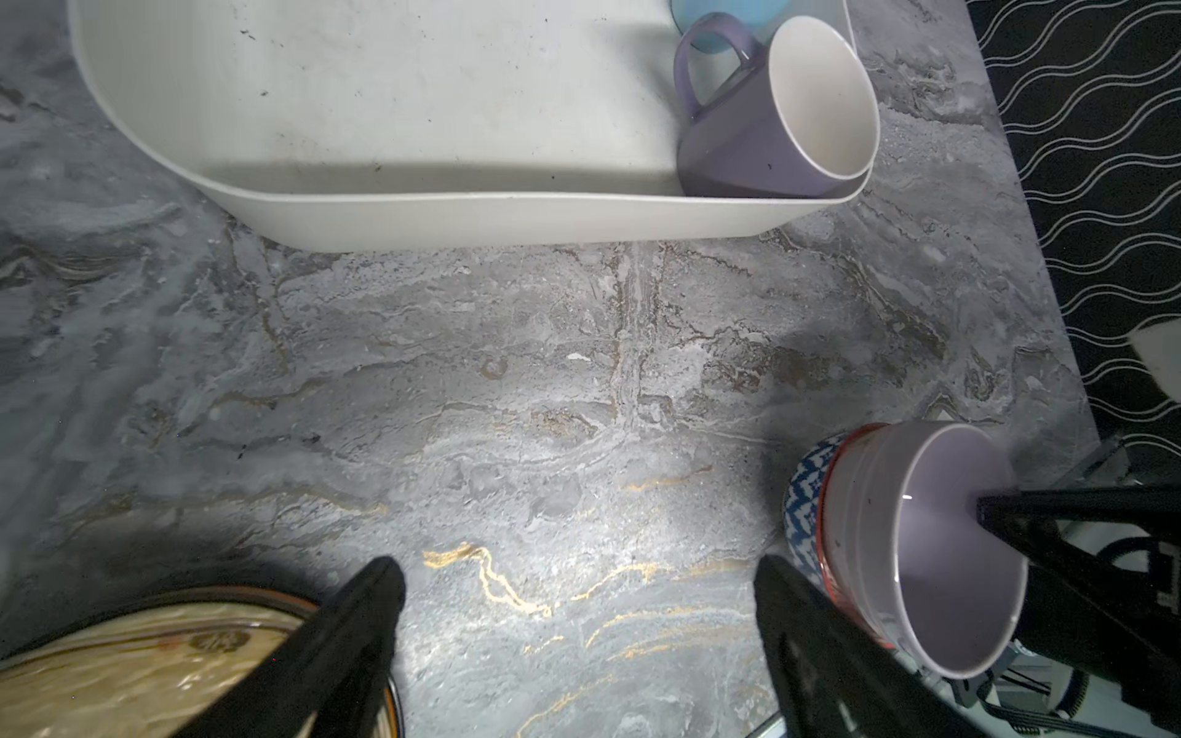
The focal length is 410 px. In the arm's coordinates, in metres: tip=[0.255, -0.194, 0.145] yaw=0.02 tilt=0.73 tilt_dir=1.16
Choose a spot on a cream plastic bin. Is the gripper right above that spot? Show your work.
Cream plastic bin: at (371, 124)
Where the gripper would land: (487, 499)
Offset right in the image ≈ -0.069 m
Offset up in the image ≈ 0.184 m
Image right, in the arm's axes = (cos(yaw), sin(yaw)) = (cos(0.02), sin(0.02)) = (1.000, 0.020)
Image up, in the arm's axes = (-sin(yaw), cos(yaw)) = (-0.020, 1.000)
Move = offset right × image right + offset up × image up = -0.069 × (1.000, 0.020) + 0.184 × (-0.020, 1.000) = (-0.073, 0.183) m
Goal = tip + move = (0.255, -0.194) + (-0.073, 0.183) = (0.182, -0.011) m
Length of the move = √((-0.073)² + 0.183²) = 0.197 m
Lined up (within 0.02 m)? 0.197 ≥ 0.02, so no
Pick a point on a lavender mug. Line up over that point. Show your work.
Lavender mug: at (785, 136)
Where the gripper would land: (487, 499)
Offset right in the image ≈ 0.130 m
Offset up in the image ≈ 0.170 m
Image right, in the arm's axes = (cos(yaw), sin(yaw)) = (cos(0.02), sin(0.02)) = (1.000, 0.020)
Image up, in the arm's axes = (-sin(yaw), cos(yaw)) = (-0.020, 1.000)
Move = offset right × image right + offset up × image up = 0.130 × (1.000, 0.020) + 0.170 × (-0.020, 1.000) = (0.127, 0.173) m
Goal = tip + move = (0.255, -0.194) + (0.127, 0.173) = (0.382, -0.021) m
Length of the move = √(0.127² + 0.173²) = 0.215 m
Already lined up (within 0.02 m)? 0.215 ≥ 0.02, so no
